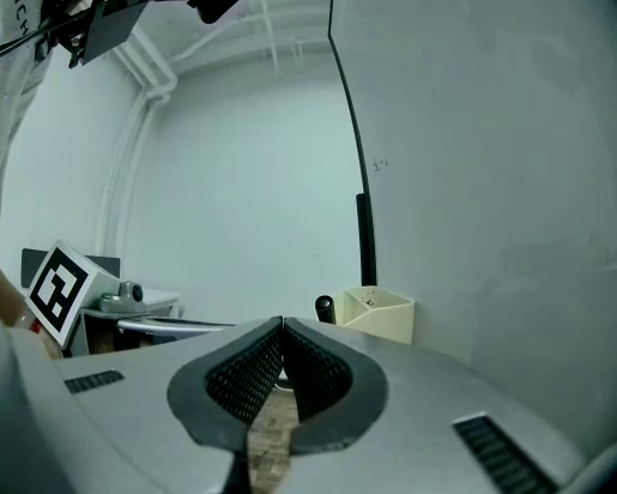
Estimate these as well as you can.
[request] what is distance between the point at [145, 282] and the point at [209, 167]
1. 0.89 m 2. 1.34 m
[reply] 2.
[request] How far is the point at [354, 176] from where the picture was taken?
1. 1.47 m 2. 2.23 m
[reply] 1.
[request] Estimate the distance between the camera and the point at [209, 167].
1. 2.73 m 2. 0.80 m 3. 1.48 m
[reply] 3.
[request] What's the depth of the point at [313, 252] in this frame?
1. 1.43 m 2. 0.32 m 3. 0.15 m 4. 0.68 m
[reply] 1.
